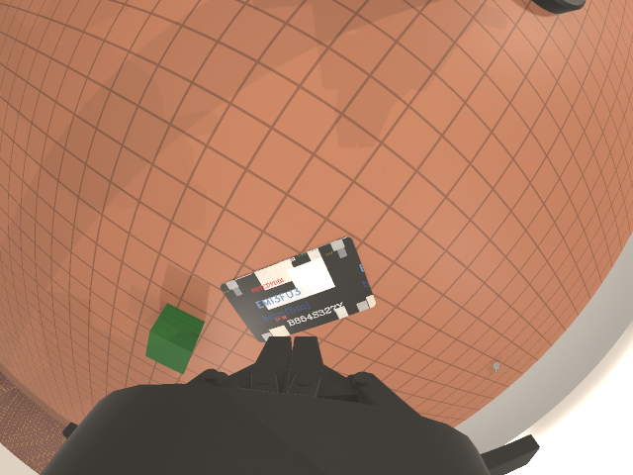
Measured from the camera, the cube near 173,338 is 143 millimeters away.
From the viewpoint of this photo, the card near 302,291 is 161 millimeters away.
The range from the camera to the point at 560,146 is 127 millimeters.
